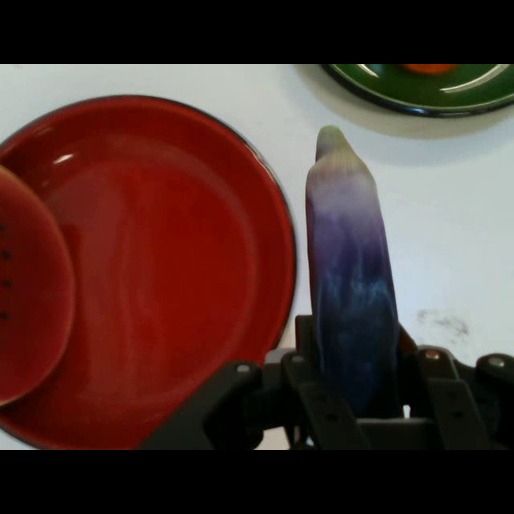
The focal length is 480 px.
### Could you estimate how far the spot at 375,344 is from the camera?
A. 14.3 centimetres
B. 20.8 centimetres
A. 14.3 centimetres

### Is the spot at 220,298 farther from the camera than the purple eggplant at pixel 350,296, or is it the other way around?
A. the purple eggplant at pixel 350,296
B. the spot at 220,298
B. the spot at 220,298

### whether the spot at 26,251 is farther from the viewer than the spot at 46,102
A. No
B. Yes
A. No

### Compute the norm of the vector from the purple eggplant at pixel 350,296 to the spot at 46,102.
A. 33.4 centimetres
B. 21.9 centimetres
A. 33.4 centimetres

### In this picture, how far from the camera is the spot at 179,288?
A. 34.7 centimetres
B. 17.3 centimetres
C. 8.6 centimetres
A. 34.7 centimetres

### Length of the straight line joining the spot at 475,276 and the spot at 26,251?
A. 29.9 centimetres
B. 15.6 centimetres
A. 29.9 centimetres

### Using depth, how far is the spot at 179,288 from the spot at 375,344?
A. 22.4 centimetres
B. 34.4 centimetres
A. 22.4 centimetres

